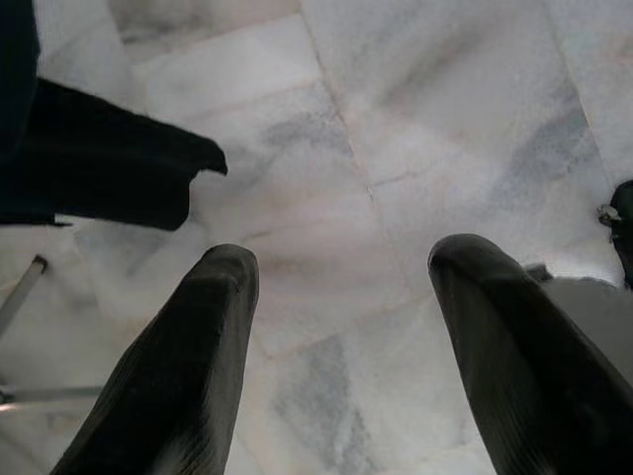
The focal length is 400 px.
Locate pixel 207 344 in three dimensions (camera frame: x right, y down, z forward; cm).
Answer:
(-1.8, 1.6, 6.1)

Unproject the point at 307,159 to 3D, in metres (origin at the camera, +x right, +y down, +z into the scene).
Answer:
(-0.024, -0.125, 0.640)

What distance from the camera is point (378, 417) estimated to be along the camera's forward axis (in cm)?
66.5

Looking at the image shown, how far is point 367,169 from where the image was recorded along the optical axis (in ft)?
2.050

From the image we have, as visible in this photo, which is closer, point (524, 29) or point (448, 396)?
point (524, 29)

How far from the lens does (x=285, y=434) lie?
27.59 inches

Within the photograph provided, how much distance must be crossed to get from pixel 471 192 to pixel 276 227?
30.8 cm

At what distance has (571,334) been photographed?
6.3cm

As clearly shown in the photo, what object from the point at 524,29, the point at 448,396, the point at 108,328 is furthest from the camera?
the point at 108,328

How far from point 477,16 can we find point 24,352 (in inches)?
40.59

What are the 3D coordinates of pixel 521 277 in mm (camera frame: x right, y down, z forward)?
(37, 7, 75)

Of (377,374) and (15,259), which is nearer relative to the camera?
(377,374)

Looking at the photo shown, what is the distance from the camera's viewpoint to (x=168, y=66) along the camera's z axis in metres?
0.666

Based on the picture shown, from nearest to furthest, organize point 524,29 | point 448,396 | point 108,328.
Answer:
point 524,29 → point 448,396 → point 108,328

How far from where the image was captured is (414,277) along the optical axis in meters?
0.629

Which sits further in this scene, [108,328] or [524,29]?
[108,328]

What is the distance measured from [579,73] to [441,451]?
1.985ft

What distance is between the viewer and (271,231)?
66.4cm

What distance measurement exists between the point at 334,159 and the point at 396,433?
1.502ft

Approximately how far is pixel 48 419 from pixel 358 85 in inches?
35.40

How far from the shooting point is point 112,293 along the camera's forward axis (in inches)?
29.66

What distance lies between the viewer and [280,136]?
0.644 meters

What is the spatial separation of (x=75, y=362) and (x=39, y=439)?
20.7 centimetres
